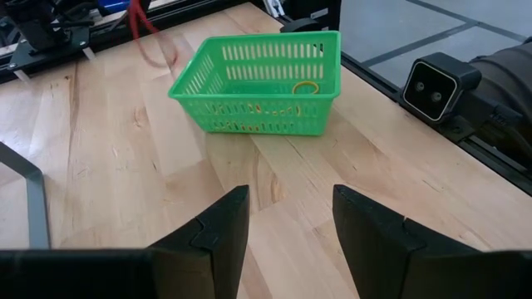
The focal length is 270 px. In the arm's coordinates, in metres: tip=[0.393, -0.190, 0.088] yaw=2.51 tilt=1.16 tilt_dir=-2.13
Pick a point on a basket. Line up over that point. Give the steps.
Basket: at (258, 78)
Where the gripper would land: (311, 285)
Gap right in the picture ≈ -0.035 m
Gap up in the picture ≈ 0.232 m
Picture right, in the arm's axes = (cos(yaw), sin(yaw)) = (cos(2.51), sin(2.51)) = (-0.807, 0.590)
Picture up, in the arm's axes = (-sin(yaw), cos(yaw)) = (-0.590, -0.807)
Move = gap right × picture right + gap up × picture up = -0.035 × (-0.807, 0.590) + 0.232 × (-0.590, -0.807) = (-0.109, -0.208) m
New position = tip + move = (0.393, -0.190) + (-0.109, -0.208) = (0.284, -0.398) m
Distance to move = √((-0.109)² + (-0.208)²) = 0.235 m
Lined up to begin with (within 0.02 m)? 0.235 ≥ 0.02, so no
